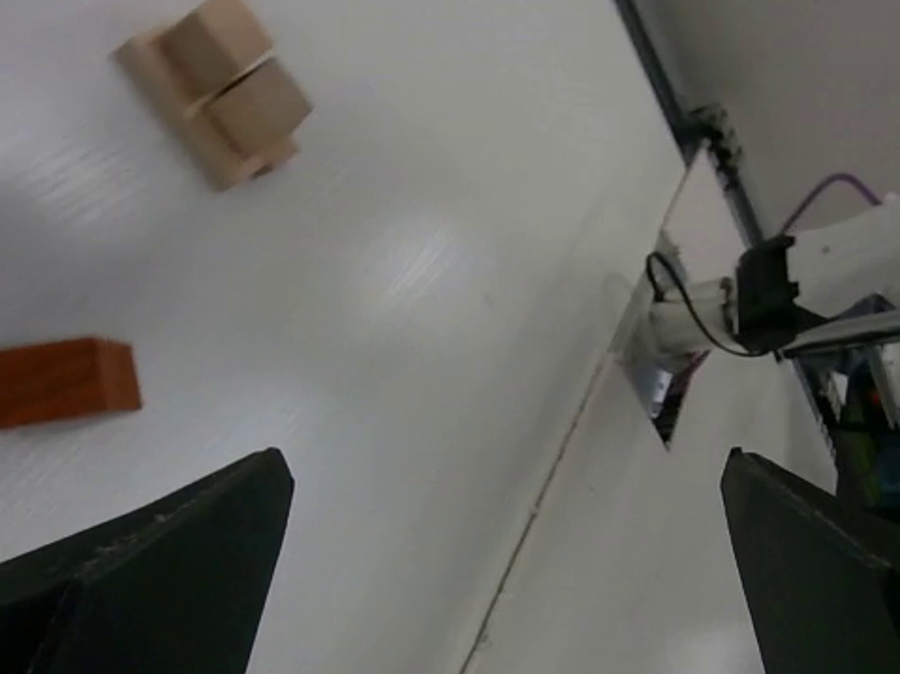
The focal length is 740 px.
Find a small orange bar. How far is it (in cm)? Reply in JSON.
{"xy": [55, 382], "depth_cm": 27.5}
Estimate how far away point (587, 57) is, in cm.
70.9
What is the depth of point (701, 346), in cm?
69.8
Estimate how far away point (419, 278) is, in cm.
47.3
